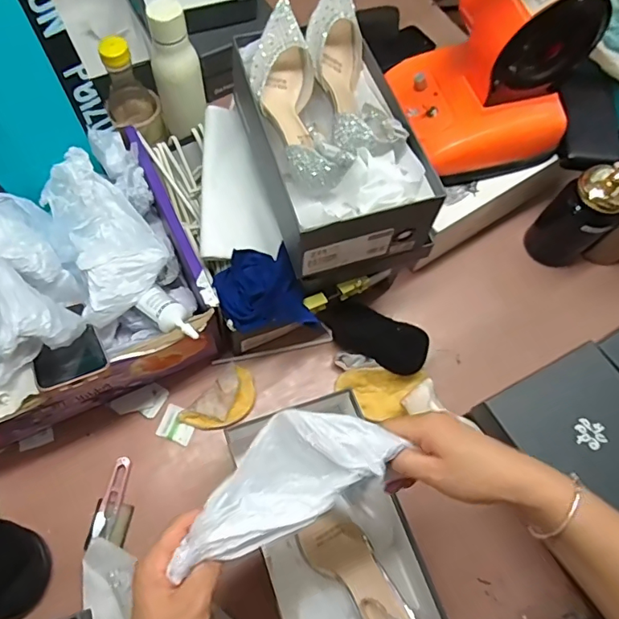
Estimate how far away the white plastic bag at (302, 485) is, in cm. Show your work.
Edges: (169, 579), (408, 443)
Physical span ≈ 22.1 cm
Span in pixels = √((408 − 169)² + (579 − 443)²) = 275 px
Focal length ≈ 480 px
Distance = focal length × physical span ÷ span in pixels = 480 × 22.1 ÷ 275 = 38.6 cm
